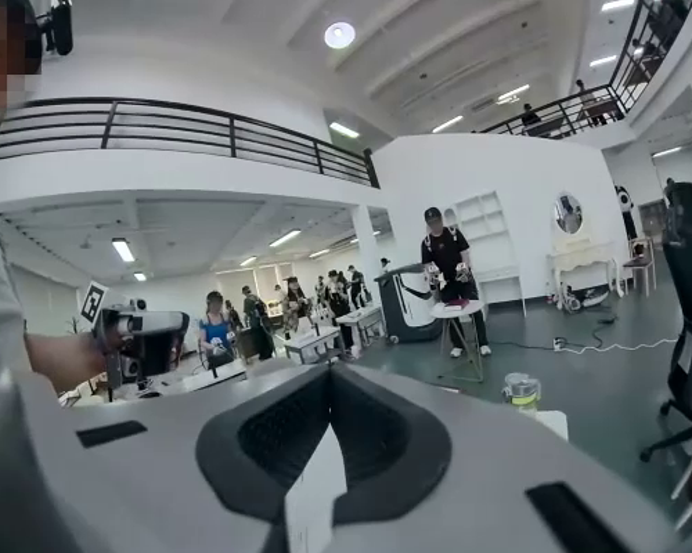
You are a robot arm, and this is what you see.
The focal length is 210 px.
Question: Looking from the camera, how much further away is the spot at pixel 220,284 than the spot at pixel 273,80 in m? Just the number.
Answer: 3.07

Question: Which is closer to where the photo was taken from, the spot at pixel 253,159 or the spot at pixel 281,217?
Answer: spot at pixel 253,159

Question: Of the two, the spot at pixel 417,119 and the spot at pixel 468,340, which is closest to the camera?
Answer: spot at pixel 468,340

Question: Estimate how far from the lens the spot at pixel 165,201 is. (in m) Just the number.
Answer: 1.97

